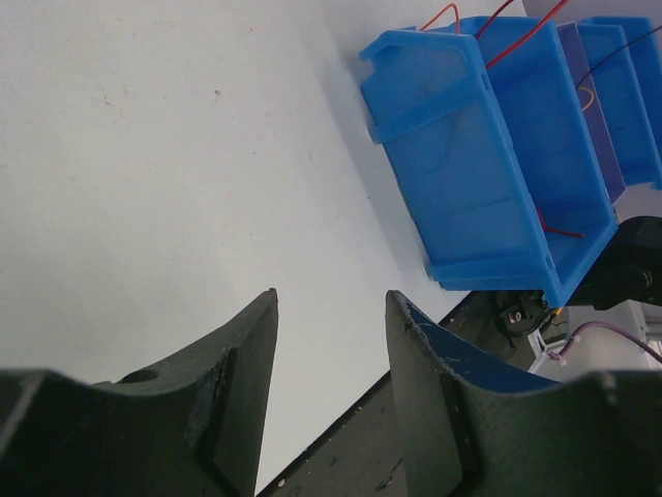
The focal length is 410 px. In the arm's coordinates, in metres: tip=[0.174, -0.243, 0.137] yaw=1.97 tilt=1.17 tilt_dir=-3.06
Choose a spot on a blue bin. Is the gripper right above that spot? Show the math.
Blue bin: pixel (486, 149)
Where the gripper would land: (208, 311)
Gap right in the image ≈ 0.162 m
Gap up in the image ≈ 0.115 m
Image right, in the arm's axes = (cos(yaw), sin(yaw)) = (cos(1.97), sin(1.97)) = (-0.389, 0.921)
Image up, in the arm's axes = (-sin(yaw), cos(yaw)) = (-0.921, -0.389)
Move = gap right · image right + gap up · image up = 0.162 · (-0.389, 0.921) + 0.115 · (-0.921, -0.389) = (-0.169, 0.104) m
Target = tip + move = (0.174, -0.243) + (-0.169, 0.104) = (0.005, -0.139) m
Length of the move = √((-0.169)² + 0.104²) = 0.198 m
Lined up (within 0.02 m)? 0.198 ≥ 0.02, so no
